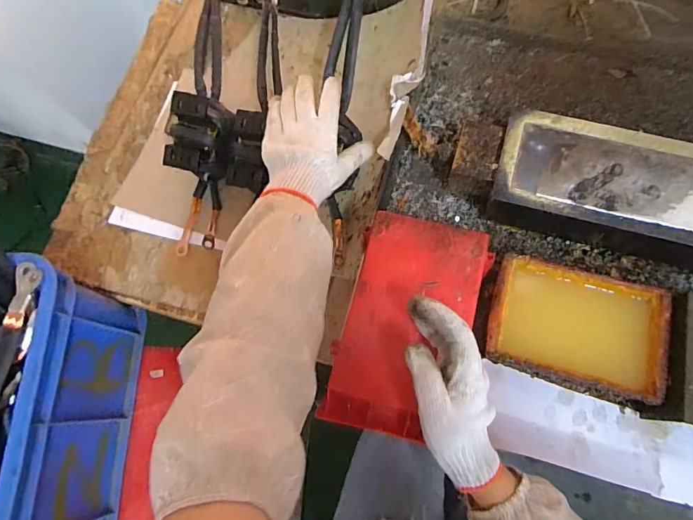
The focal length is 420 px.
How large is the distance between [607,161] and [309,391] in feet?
1.488

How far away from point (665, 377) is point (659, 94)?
0.444 metres

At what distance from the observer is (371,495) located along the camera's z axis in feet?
1.636

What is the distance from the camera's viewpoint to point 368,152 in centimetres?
52.1

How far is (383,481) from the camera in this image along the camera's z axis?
0.495 m

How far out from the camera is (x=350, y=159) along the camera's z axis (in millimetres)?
506

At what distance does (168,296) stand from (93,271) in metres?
0.117

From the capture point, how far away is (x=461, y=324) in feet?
1.186

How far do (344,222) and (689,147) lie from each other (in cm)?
46.3

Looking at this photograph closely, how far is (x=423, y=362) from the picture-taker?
0.362 metres

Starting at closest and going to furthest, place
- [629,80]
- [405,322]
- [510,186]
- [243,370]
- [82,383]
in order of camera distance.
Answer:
[243,370], [405,322], [510,186], [82,383], [629,80]

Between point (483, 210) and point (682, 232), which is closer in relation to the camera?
point (682, 232)

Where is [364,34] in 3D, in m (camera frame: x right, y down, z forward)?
(0.032, -0.367, 0.687)

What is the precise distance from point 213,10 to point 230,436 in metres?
0.597

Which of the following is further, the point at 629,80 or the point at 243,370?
the point at 629,80

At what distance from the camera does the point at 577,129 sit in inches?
20.33

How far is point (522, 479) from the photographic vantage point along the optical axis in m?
0.367

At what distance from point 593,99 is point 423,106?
259 mm

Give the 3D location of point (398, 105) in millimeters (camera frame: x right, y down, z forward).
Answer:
(77, -225, 609)

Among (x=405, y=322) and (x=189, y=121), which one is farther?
(x=189, y=121)

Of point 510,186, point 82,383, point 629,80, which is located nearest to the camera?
point 510,186

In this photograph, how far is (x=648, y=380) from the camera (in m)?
0.443

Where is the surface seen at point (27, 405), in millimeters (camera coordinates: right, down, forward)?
(-321, 148, 463)
